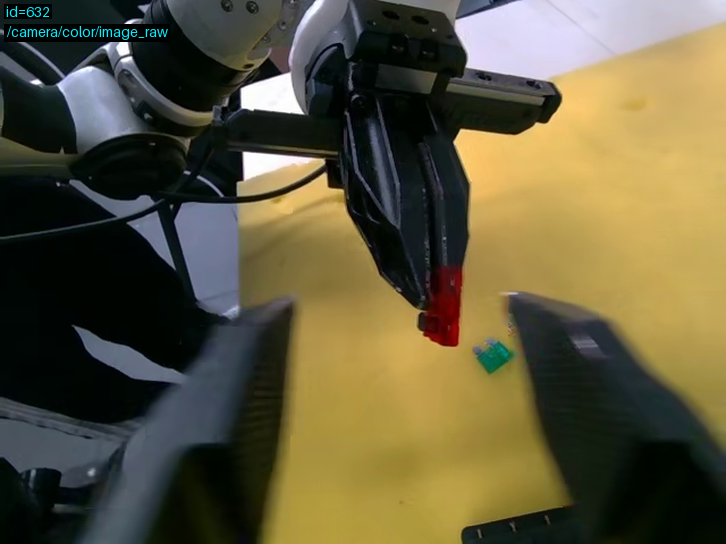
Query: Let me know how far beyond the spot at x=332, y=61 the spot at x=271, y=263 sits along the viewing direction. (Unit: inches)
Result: It's 7.7 in farther away.
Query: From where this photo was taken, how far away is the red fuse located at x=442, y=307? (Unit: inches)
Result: Estimated at 4.0 in.
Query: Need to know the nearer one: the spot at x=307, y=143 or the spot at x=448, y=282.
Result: It's the spot at x=448, y=282.
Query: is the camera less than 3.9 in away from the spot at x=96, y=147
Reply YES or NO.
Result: NO
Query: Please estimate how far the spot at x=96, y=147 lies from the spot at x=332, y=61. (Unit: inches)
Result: roughly 6.8 in
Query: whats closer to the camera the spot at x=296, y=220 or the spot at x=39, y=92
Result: The spot at x=39, y=92 is nearer the lens.
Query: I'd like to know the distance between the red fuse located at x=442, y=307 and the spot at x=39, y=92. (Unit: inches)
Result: Best guess: 10.2 in.
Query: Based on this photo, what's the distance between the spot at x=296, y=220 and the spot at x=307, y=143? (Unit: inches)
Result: Roughly 8.4 in.
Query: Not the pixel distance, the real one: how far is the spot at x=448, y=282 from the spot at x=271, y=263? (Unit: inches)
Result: Around 10.0 in.
